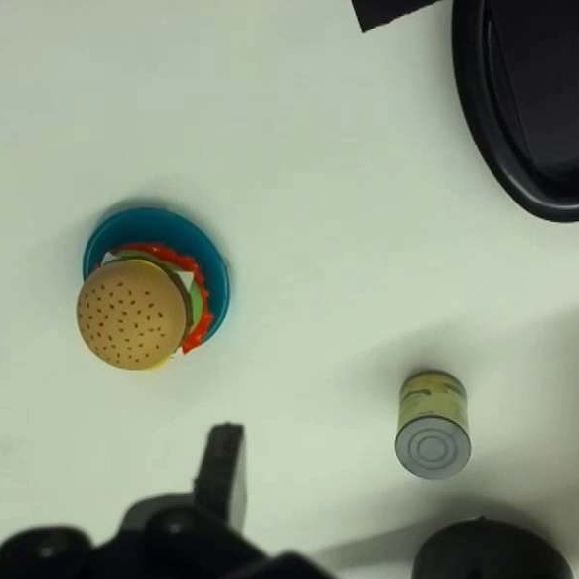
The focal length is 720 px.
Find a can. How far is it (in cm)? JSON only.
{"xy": [432, 440], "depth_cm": 41.7}
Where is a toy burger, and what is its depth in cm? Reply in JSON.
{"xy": [151, 303], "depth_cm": 41.2}
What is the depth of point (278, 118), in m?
0.417
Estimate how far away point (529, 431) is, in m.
0.473
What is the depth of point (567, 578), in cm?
47.1
